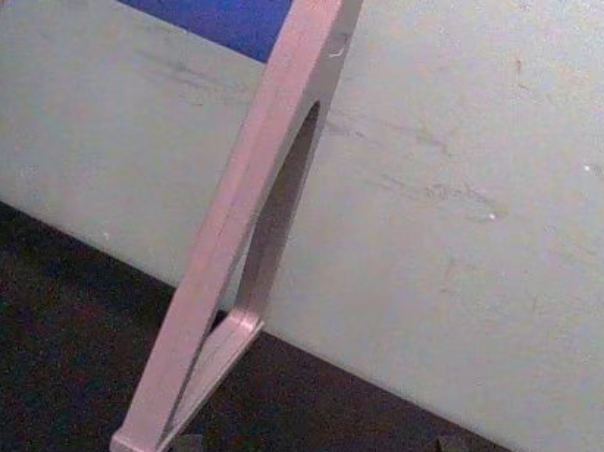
> Please identify which of pixel (256, 28) and pixel (243, 294) is nearest the camera. Reply in plain English.
Going with pixel (256, 28).
> Which of these is closer to the viewer: pixel (302, 426) or pixel (346, 279)? Reply in plain English.
That's pixel (302, 426).
> Which has the larger depth value, pixel (415, 386) or pixel (566, 107)? Reply in plain English.
It would be pixel (415, 386).
> Pixel (415, 386) to pixel (346, 279), how far? Reply in plain English.
About 99 mm.
> the camera and pixel (563, 420) more than 550 mm apart?
Nope
> How far is pixel (243, 294) to pixel (563, 420)? Reply in plain English.
249 mm or so.
